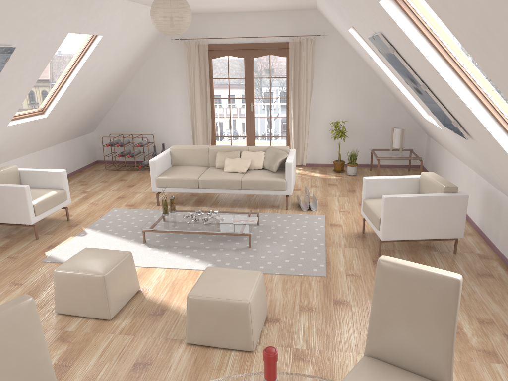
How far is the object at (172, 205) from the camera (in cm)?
512.5
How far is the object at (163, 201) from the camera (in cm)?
500.2
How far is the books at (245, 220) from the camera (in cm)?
482.8
